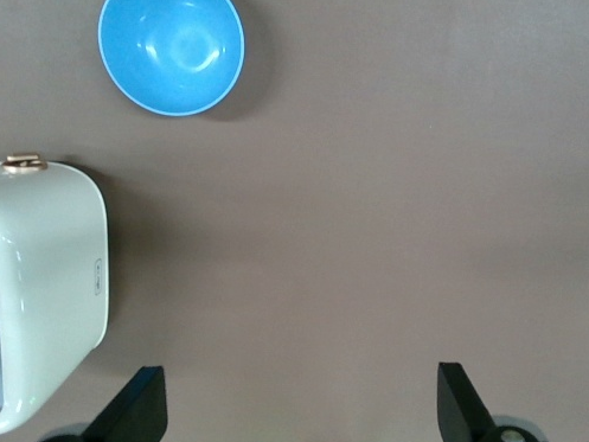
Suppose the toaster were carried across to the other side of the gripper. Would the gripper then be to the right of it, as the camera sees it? no
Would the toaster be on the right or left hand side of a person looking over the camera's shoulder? left
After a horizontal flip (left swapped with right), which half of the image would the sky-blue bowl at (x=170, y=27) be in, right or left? right
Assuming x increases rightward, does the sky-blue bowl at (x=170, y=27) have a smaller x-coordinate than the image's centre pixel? yes
